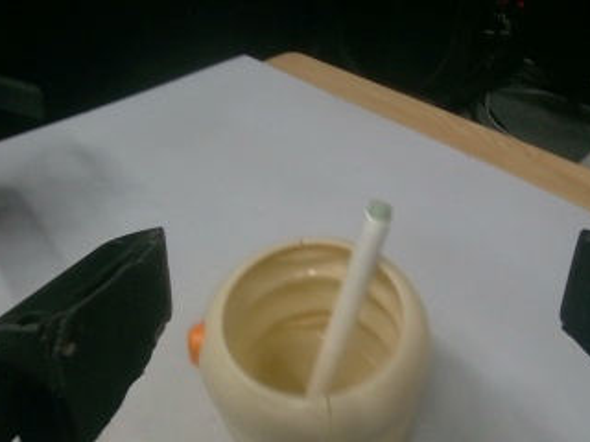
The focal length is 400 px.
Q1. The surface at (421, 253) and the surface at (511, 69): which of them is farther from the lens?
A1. the surface at (511, 69)

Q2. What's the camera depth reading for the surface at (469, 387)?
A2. 24.0 centimetres

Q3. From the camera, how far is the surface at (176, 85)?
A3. 57.6 centimetres

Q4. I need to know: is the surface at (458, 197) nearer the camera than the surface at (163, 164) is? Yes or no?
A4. yes

